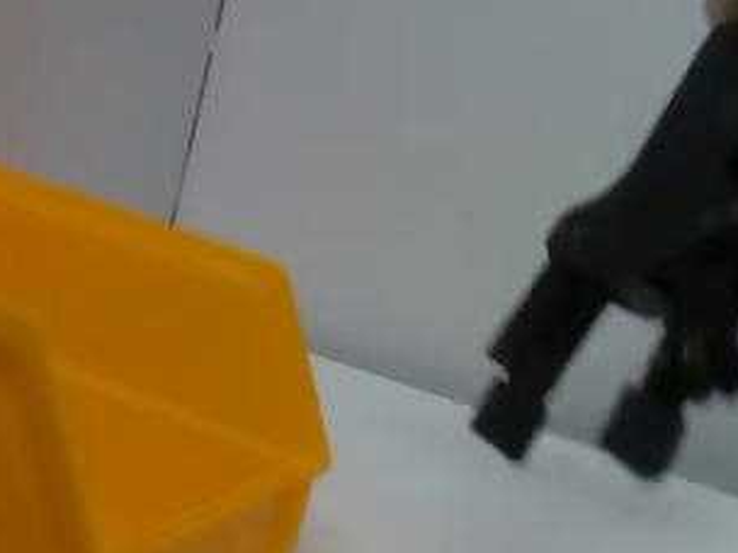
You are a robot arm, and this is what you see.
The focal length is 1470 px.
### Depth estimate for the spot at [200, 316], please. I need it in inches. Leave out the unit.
20

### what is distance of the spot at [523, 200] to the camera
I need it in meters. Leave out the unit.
0.85

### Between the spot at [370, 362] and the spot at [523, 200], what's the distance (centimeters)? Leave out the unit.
14

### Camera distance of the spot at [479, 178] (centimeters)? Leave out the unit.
86

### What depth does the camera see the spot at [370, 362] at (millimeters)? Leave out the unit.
891

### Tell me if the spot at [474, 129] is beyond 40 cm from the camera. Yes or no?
yes

